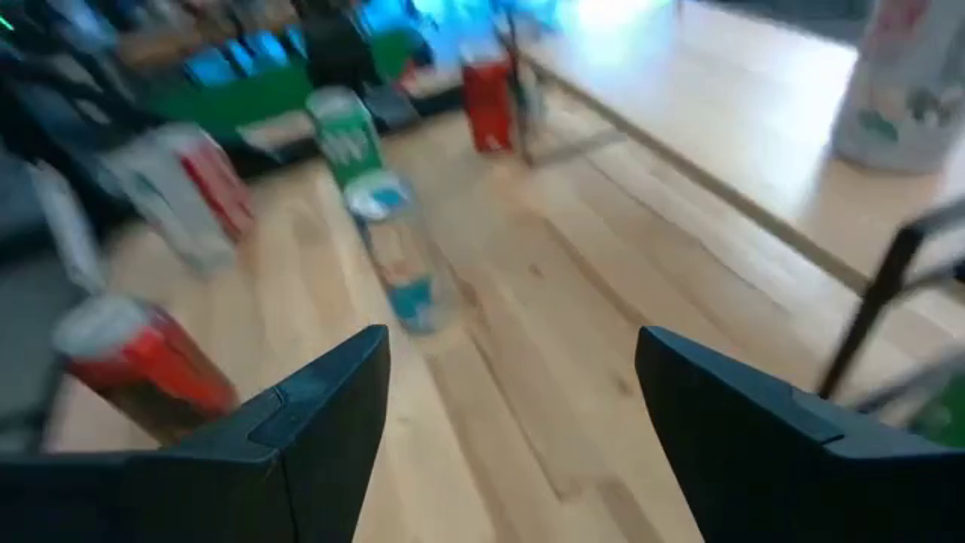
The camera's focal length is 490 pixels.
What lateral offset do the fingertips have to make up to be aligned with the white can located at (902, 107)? 201 mm to the right.
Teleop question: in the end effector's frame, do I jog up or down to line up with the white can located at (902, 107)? Up.
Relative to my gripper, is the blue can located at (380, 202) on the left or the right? Left.
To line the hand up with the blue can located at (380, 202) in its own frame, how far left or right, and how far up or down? 83 mm to the left / 23 mm down.
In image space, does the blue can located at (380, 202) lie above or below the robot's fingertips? Above.
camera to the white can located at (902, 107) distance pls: 245 mm.
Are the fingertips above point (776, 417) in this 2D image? Yes.
